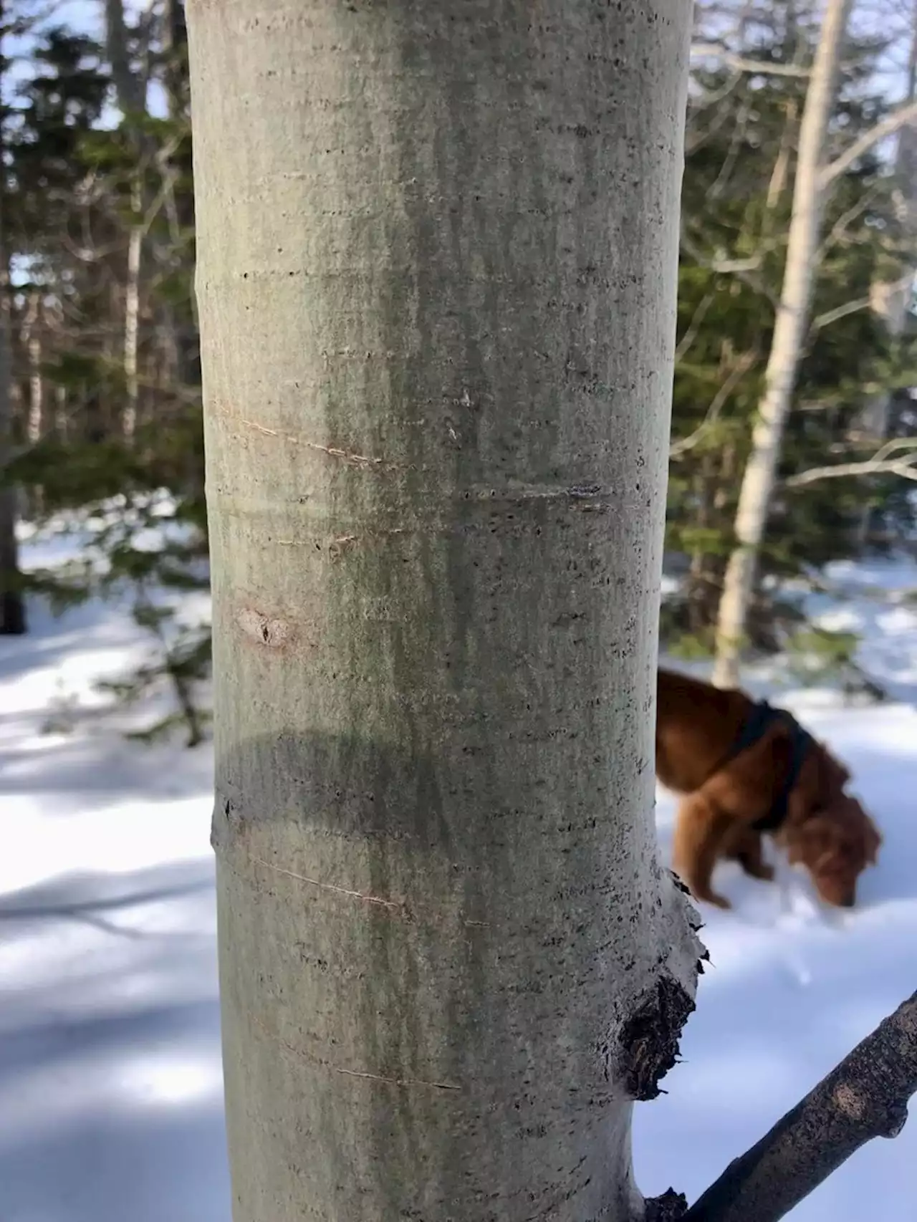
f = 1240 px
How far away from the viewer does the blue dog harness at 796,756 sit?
Estimated at 3.07 metres.
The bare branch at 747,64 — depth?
That's 3.44 metres.
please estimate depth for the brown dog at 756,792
3.08 metres or so.
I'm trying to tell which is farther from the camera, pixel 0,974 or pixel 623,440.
Pixel 0,974, it's more distant.
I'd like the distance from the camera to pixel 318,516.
Pixel 318,516 sits about 1.17 metres away.
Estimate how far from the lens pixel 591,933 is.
It's 1.23 metres away.
